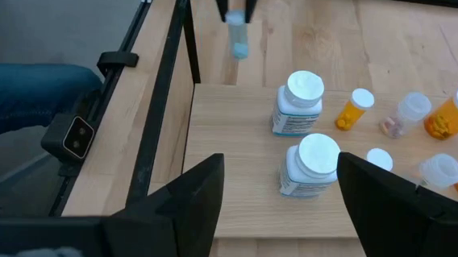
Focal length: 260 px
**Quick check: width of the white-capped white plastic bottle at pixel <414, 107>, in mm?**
Just about 30 mm.

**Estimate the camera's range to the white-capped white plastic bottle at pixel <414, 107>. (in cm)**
I'd say 29.9 cm.

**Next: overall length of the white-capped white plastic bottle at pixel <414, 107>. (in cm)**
I make the white-capped white plastic bottle at pixel <414, 107> about 6.7 cm.

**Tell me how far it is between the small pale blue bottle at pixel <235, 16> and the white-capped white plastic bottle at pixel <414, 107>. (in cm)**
They're about 23.5 cm apart.

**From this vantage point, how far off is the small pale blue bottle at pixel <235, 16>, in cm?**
Depth: 31.2 cm.

